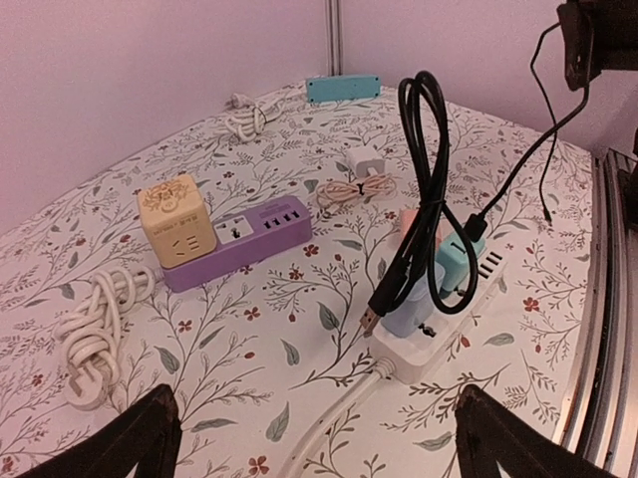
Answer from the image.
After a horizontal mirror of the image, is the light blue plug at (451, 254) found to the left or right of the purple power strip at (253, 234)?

left

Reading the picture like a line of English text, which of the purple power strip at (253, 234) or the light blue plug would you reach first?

the purple power strip

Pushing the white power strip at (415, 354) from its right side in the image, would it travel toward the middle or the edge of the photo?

the middle

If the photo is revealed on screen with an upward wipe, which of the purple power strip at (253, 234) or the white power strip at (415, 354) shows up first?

the white power strip

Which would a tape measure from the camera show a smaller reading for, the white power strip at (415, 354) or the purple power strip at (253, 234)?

the white power strip

